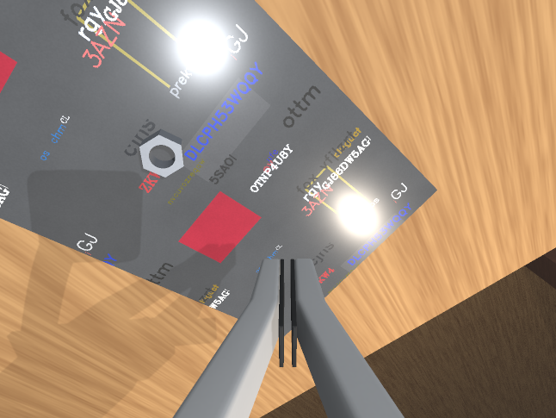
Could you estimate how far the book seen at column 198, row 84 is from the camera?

The distance from the camera to the book seen at column 198, row 84 comes out to 130mm.

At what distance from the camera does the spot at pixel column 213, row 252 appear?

The distance between the lens and the spot at pixel column 213, row 252 is 173mm.

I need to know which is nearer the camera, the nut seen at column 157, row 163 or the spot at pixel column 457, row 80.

Between the nut seen at column 157, row 163 and the spot at pixel column 457, row 80, the one closer to the camera is the nut seen at column 157, row 163.

